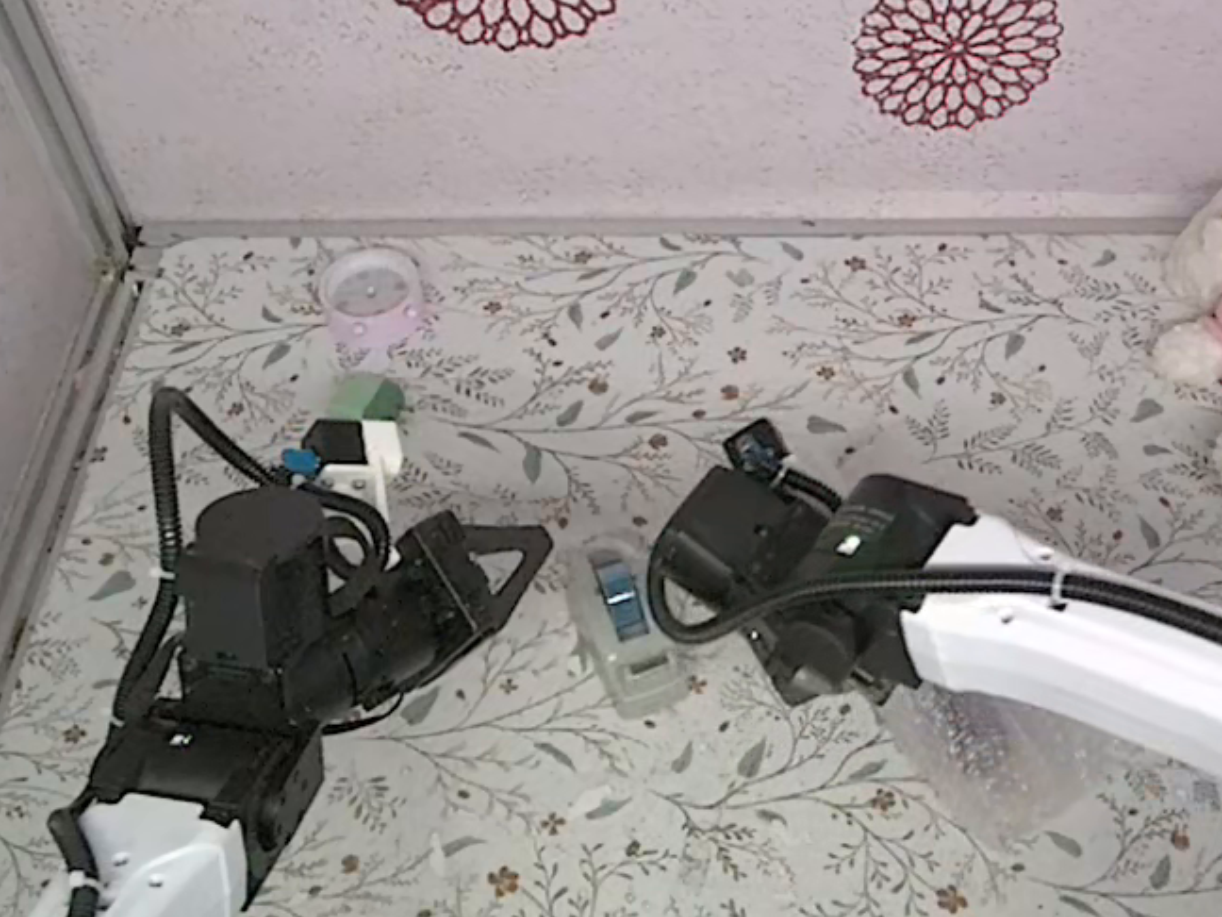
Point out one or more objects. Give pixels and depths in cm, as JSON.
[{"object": "pink tape roll", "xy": [379, 308], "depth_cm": 115.1}]
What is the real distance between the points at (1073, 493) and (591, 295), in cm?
43.1
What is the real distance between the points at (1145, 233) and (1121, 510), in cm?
30.2
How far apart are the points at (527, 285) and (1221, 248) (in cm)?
57.2
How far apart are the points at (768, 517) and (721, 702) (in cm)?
33.4
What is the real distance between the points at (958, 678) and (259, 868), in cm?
31.1
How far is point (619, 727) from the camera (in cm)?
94.6
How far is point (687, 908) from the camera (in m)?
0.866
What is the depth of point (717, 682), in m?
0.964
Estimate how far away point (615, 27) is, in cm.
112.9
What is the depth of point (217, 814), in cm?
57.5
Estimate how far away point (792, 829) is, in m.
0.899
